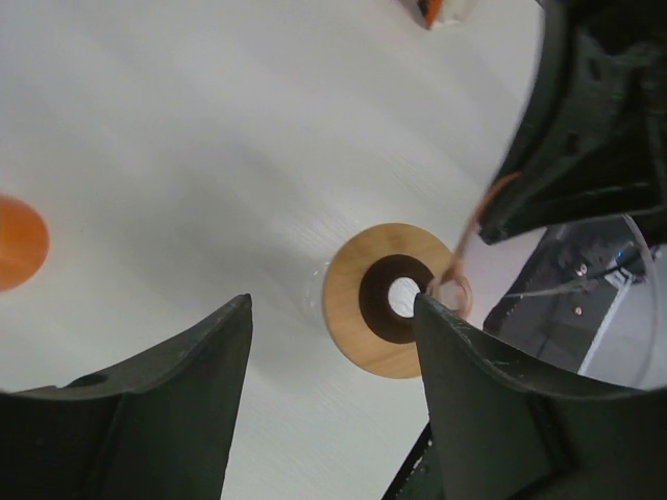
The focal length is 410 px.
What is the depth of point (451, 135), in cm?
52.6
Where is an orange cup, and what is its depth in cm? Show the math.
Pixel: (24, 233)
Edges: (24, 203), (24, 281)
Size in pixels = 281 - 203 = 78 px
True size: about 7.1 cm
Depth = focal length * true size / size in pixels = 410 * 7.1 / 78 = 37.3 cm
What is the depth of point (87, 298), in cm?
38.4
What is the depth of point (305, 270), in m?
0.447
